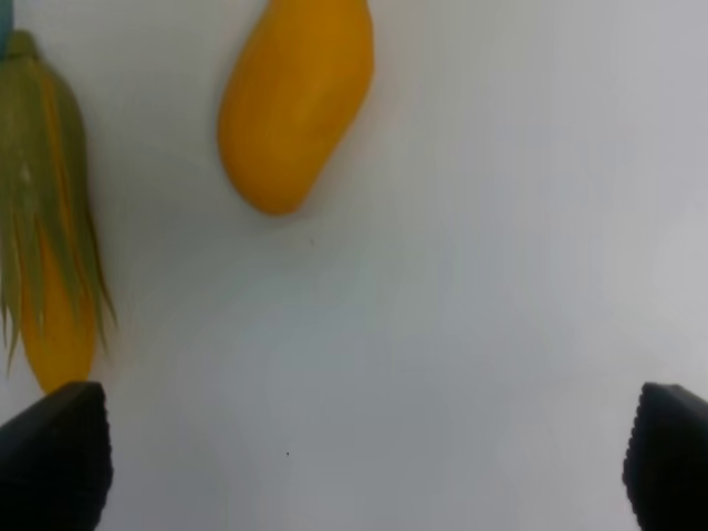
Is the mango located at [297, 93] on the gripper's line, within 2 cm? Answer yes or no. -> No
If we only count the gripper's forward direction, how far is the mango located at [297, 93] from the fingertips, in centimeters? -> Approx. 23.4 cm.
